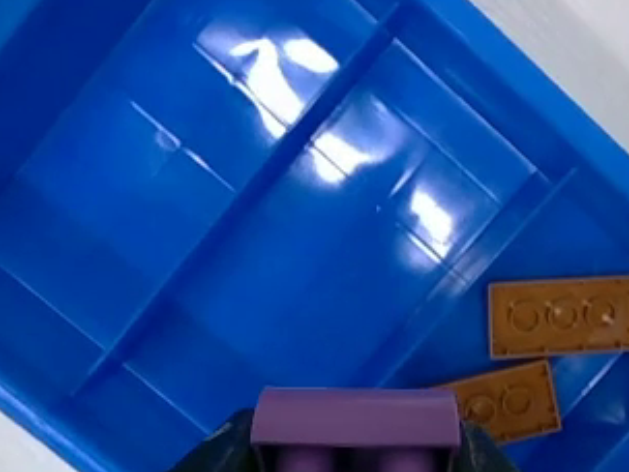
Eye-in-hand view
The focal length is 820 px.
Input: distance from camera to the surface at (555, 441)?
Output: 34 centimetres, roughly.
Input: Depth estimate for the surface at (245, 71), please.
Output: The depth is 34 centimetres.
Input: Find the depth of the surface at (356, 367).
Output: Its depth is about 34 centimetres.
